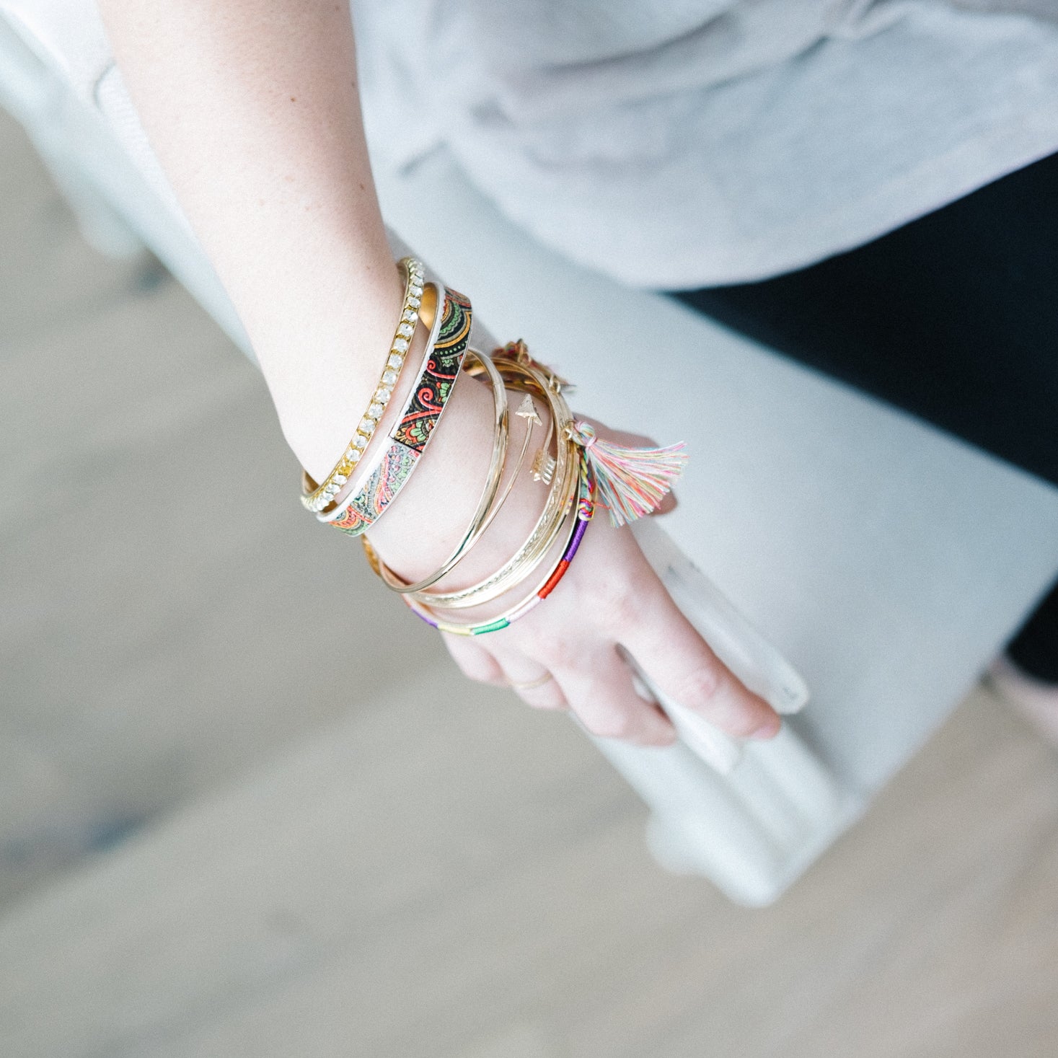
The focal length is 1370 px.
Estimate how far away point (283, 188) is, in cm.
33.8
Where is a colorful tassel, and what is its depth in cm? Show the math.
Location: (628, 474)
Endpoints: (572, 438), (668, 494)
Apparent span = √((668 - 572)² + (494 - 438)²) = 111 px
Real span ≈ 2.8 cm
Depth = focal length × real span / apparent span = 1370 × 2.8 / 111 = 34.6 cm
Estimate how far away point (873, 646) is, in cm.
42.6
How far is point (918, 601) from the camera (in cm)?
43.0
